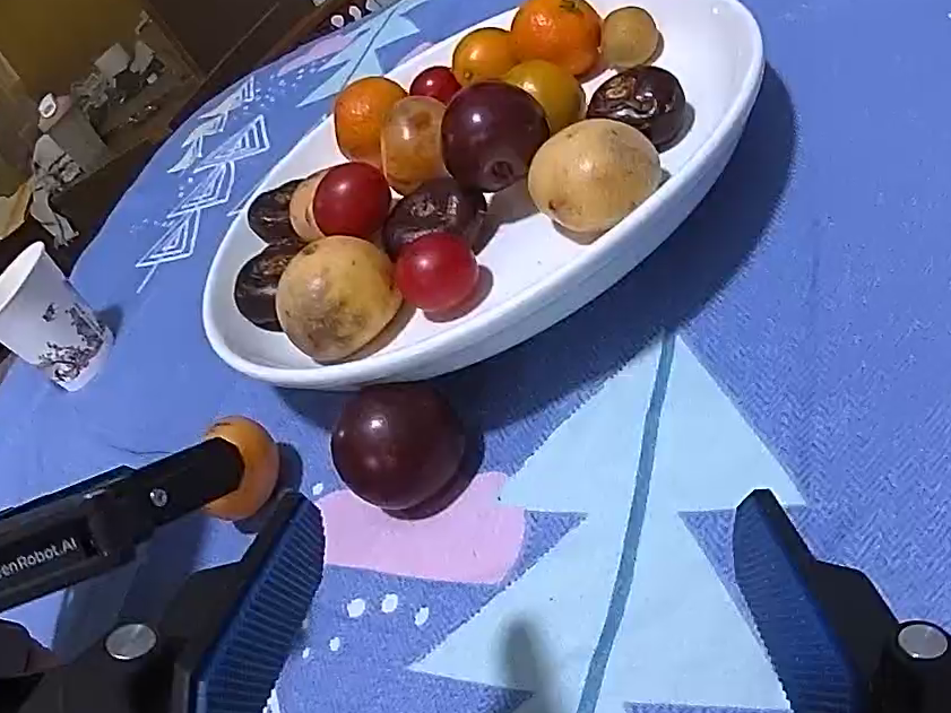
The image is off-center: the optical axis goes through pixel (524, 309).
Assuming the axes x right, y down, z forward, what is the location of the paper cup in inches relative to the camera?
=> [-11.9, -0.1, 14.0]
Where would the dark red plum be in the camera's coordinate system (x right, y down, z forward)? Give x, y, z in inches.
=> [-1.5, 1.4, 7.6]
